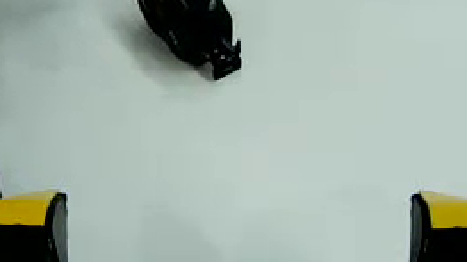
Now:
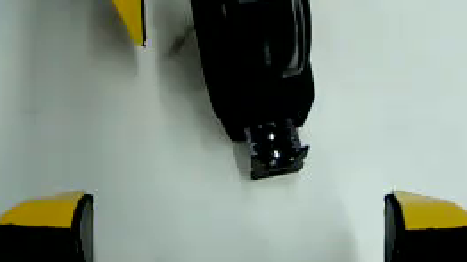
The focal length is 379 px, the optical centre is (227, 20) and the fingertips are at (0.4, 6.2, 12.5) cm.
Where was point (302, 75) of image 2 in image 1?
[220, 9]
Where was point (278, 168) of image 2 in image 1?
[226, 67]
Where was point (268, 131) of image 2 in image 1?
[211, 44]
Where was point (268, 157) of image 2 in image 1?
[217, 60]
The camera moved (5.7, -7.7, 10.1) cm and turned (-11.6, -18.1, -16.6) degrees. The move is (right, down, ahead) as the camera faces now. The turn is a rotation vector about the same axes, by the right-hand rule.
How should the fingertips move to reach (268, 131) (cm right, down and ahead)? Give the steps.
Match in image 1: (211, 44)
Lens distortion: small
Without the rotation = (211, 44) rotated by (11.6, 18.1, 16.6) degrees = (337, -21)
Shift in y = -21 − 131 = -152 px
Pixels from centre = -21 − 20 = -41 px
Depth = (focal length × move down − pixels from centre × move ahead) ÷ shift = (379 × (-7.7) − (-41) × 10.1) ÷ (-152) = (-2918.3 − (-414.1)) ÷ (-152) = -2504.2 ÷ (-152) = 16.5 cm
Right of the camera ≈ 1.9 cm
Down from the camera ≈ 5.0 cm
From the fingertips = (right, down, depth) − fingertips = (1.9, 5.0, 16.5) − (0.4, 6.2, 12.5) = (1.5, -1.2, 4.0) cm
If I closed now, would that point be between the fingertips? no
